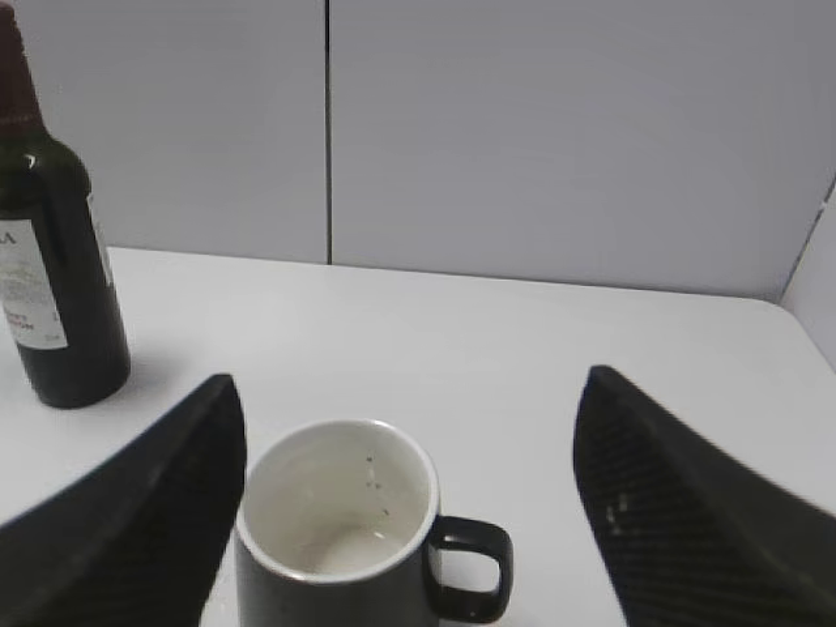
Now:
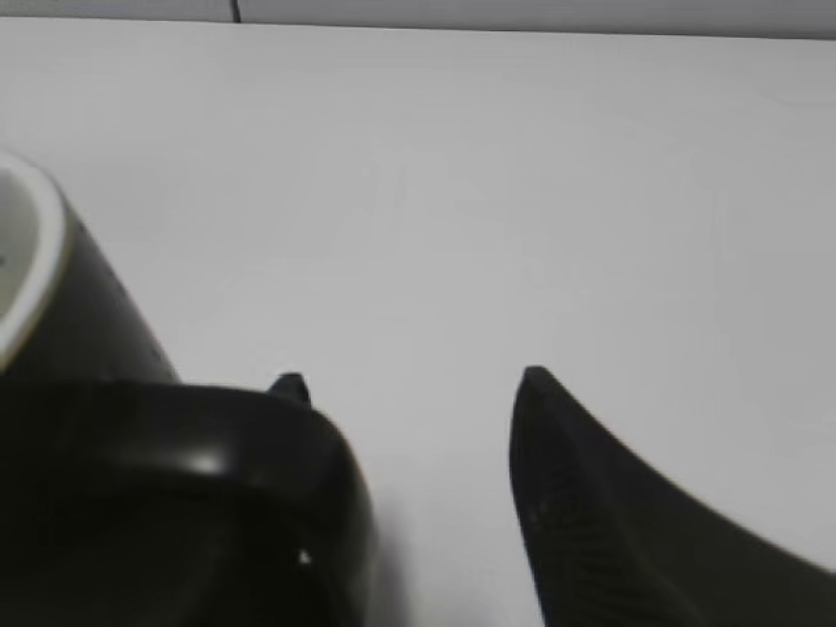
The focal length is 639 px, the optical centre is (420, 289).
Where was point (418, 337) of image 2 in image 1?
[478, 481]
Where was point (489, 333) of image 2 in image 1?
[511, 479]
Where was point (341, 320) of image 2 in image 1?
[439, 473]
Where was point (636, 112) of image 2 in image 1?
[570, 352]
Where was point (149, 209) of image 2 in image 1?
[321, 409]
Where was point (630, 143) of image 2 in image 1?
[568, 371]
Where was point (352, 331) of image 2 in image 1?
[445, 478]
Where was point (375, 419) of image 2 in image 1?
hidden
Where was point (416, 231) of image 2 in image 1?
[465, 423]
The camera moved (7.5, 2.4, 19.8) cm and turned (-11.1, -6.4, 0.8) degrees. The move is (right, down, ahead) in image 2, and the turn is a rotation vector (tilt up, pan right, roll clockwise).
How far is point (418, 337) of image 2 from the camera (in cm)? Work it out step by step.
Match in image 1: (478, 481)
Lens distortion: small
Without the rotation = (478, 481) rotated by (11.1, 6.4, -0.8) degrees = (549, 353)
Shift in x = 549 - 418 = 131 px
Pixels from centre = 549 - 420 = 129 px
Depth = (focal length · move right - pixels from centre · move ahead) / shift = (639 · 7.5 - 129 · 19.8) / 131 = (4792.5 - 2554.2) / 131 = 2238.3 / 131 = 17.1 cm
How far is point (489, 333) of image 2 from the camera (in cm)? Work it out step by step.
Match in image 1: (511, 479)
Lens distortion: small
Without the rotation = (511, 479) rotated by (11.1, 6.4, -0.8) degrees = (582, 351)
Shift in x = 582 - 489 = 93 px
Pixels from centre = 582 - 420 = 162 px
Depth = (focal length · move right - pixels from centre · move ahead) / shift = (639 · 7.5 - 162 · 19.8) / 93 = (4792.5 - 3207.6) / 93 = 1584.9 / 93 = 17.0 cm
